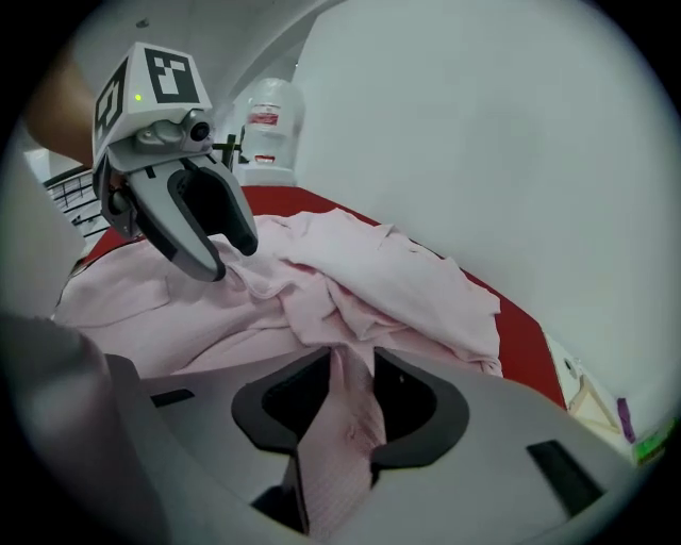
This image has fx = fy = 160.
From the viewpoint of this photo, the spot at (401, 368) is 7.4 centimeters away.
distance from the spot at (303, 145) to the spot at (371, 218) is roughly 59.6 centimeters
The estimated depth of the spot at (303, 202) from the camera is 54.3 centimeters.
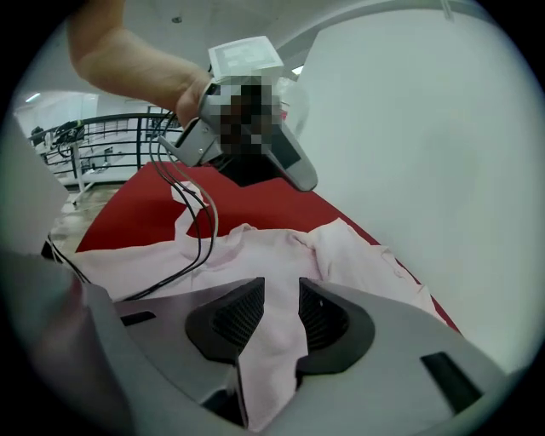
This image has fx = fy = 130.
From the viewpoint of this photo, the spot at (354, 296) is 6.6 centimeters away.
distance from the spot at (222, 139) to the spot at (341, 180) is roughly 56.5 centimeters
The estimated depth of the spot at (341, 180) from the camera is 54.6 centimeters.
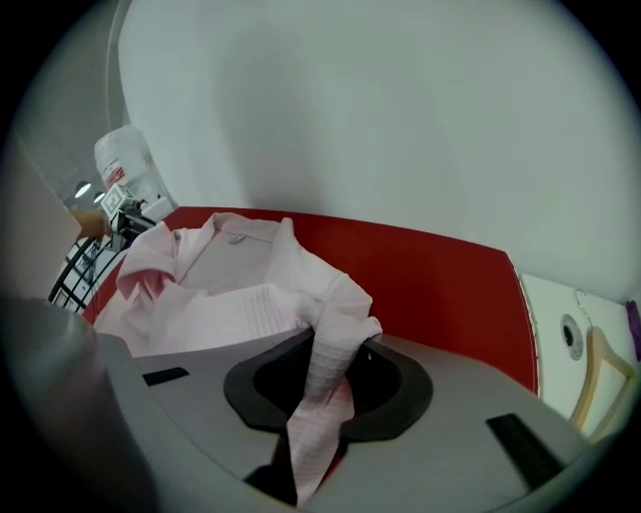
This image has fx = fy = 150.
From the viewpoint of this photo, the spot at (298, 233) is 24.1 centimeters away.
distance from the spot at (239, 216) to the spot at (413, 124) is roughly 33.2 centimeters
The estimated depth of the spot at (413, 124) from the camera is 12.4 centimeters.
